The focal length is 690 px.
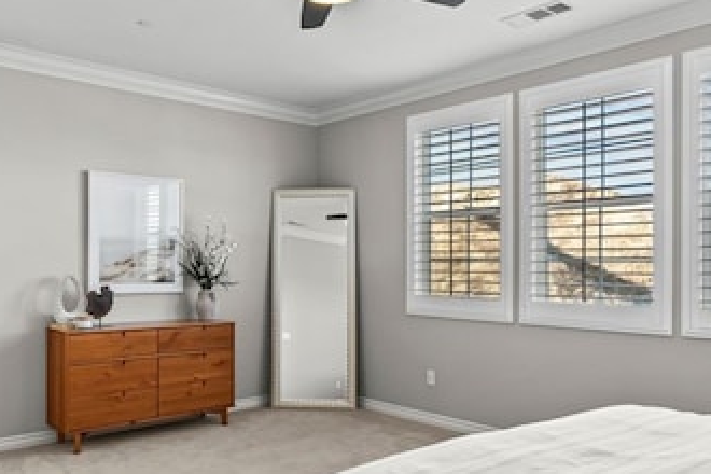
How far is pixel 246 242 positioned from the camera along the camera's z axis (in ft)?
19.1

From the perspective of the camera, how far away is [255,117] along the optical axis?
5.92 meters

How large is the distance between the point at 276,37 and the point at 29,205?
2020 millimetres

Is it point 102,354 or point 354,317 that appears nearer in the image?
point 102,354

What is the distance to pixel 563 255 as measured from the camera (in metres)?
4.52

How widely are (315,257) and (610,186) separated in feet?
8.42

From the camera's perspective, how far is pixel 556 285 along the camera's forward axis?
4.55 metres

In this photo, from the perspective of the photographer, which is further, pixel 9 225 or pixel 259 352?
pixel 259 352

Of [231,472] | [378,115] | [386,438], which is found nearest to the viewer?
[231,472]

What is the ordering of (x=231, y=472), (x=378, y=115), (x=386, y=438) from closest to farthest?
(x=231, y=472), (x=386, y=438), (x=378, y=115)

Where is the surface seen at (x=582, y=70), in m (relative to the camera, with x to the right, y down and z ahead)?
(1.42, -1.04, 4.43)

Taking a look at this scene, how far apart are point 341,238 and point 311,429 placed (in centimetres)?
168

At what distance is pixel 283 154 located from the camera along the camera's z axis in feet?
20.1

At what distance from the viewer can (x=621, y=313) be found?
4.17 metres

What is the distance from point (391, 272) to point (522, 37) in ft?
6.98

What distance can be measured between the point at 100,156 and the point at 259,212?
1.45 m

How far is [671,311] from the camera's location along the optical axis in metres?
3.95

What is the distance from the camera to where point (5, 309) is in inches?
177

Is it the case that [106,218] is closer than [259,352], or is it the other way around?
[106,218]

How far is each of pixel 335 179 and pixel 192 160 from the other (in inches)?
51.5

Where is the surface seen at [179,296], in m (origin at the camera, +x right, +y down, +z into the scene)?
(-1.39, 0.47, 5.39)

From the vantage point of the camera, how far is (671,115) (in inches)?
157

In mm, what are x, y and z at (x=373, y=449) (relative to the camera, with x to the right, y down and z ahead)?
(114, 1399, 4525)
